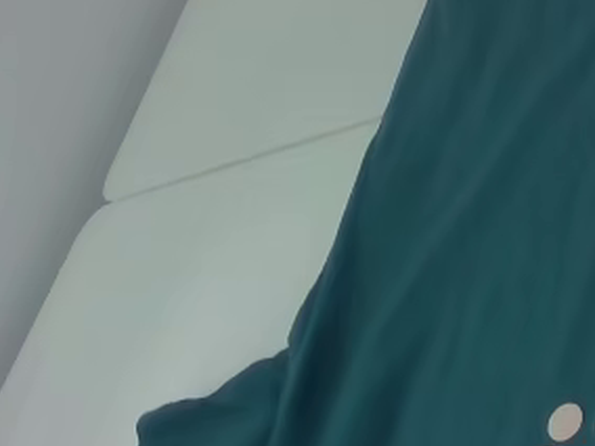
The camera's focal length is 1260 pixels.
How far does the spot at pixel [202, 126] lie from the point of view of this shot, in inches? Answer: Around 31.9 inches.
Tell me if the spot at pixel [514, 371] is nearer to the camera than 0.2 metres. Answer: Nope.
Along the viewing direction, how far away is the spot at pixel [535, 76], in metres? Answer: Around 0.528 metres.
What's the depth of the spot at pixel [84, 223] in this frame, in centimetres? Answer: Around 92.7 centimetres.
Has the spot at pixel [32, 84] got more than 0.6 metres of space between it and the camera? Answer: Yep.
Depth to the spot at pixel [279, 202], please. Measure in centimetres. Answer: Around 66.6 centimetres.
